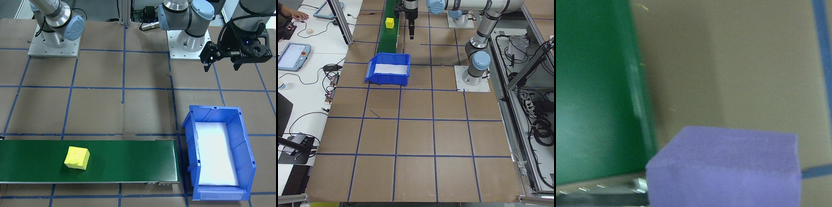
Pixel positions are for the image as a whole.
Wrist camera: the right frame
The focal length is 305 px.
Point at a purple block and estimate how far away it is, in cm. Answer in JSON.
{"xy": [726, 197], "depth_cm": 12.0}
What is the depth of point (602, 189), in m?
0.232
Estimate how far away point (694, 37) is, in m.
0.266
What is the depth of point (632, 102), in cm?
20.5
